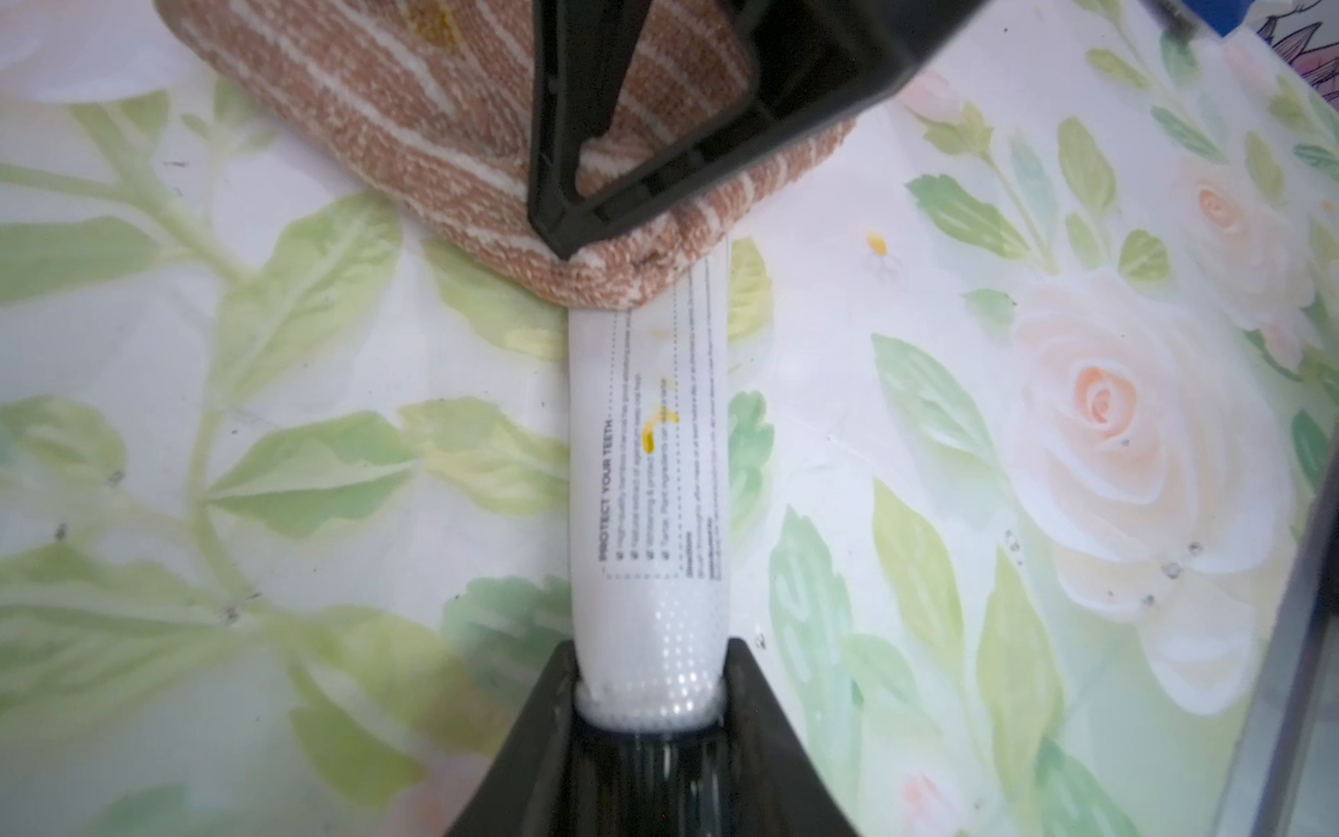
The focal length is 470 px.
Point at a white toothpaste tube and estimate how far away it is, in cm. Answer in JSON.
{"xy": [648, 356], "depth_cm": 11.4}
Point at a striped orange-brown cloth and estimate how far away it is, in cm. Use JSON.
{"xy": [402, 79], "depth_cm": 11.4}
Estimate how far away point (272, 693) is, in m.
0.085
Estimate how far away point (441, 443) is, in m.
0.104
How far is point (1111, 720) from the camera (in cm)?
12.5
